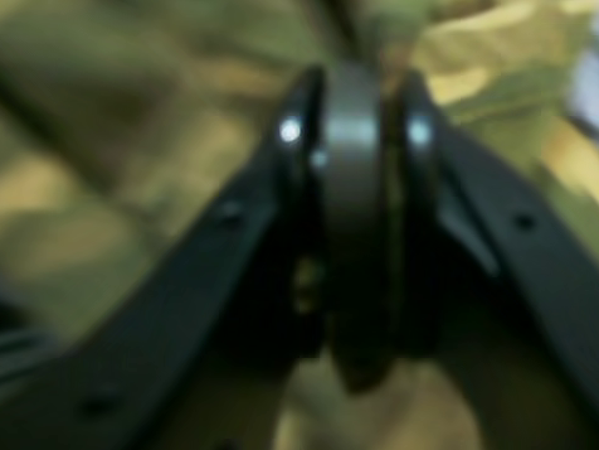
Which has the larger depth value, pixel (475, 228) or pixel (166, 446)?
Pixel (475, 228).

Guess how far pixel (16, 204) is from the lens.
21.5 centimetres.

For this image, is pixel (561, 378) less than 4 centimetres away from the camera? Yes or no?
No.

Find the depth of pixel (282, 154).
9.8 centimetres.

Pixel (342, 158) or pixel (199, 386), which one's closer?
Pixel (199, 386).

